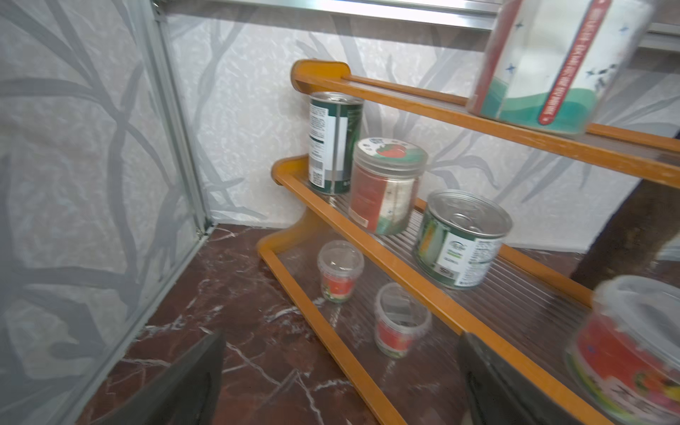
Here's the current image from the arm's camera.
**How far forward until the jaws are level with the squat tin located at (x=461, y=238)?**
10.9 cm

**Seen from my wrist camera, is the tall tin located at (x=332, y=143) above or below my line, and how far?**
up 2.0 cm

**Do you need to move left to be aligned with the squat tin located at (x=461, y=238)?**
no

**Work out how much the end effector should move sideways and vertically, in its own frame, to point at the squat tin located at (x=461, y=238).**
right 10.5 cm; down 2.3 cm

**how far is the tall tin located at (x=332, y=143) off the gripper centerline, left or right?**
left 0.8 cm

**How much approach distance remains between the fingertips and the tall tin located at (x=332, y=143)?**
25.7 cm

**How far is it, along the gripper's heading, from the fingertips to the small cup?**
20.6 cm

